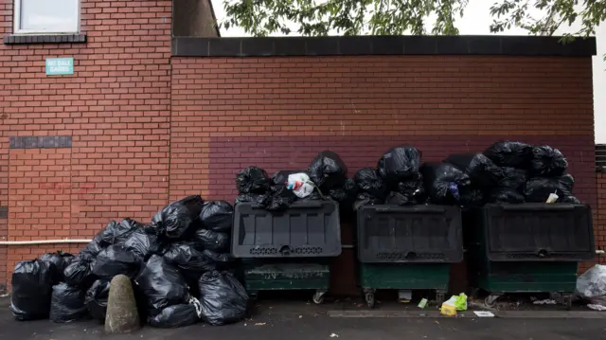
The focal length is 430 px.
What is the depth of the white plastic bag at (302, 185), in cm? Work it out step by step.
Opposite edges: (286, 186), (315, 186)
Real size ~ 32.2 cm
Size in pixels = 315 - 286 = 29 px
Depth = focal length * real size / size in pixels = 430 * 32.2 / 29 = 477.4 cm
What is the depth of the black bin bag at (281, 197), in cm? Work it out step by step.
Opposite edges: (269, 198), (296, 198)
Real size ~ 29.3 cm
Size in pixels = 296 - 269 = 27 px
Depth = focal length * real size / size in pixels = 430 * 29.3 / 27 = 466.6 cm
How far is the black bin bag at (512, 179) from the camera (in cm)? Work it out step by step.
Opposite edges: (500, 168), (526, 174)
Real size ~ 29.4 cm
Size in pixels = sqrt((526 - 500)**2 + (174 - 168)**2) = 27 px
Depth = focal length * real size / size in pixels = 430 * 29.4 / 27 = 468.2 cm
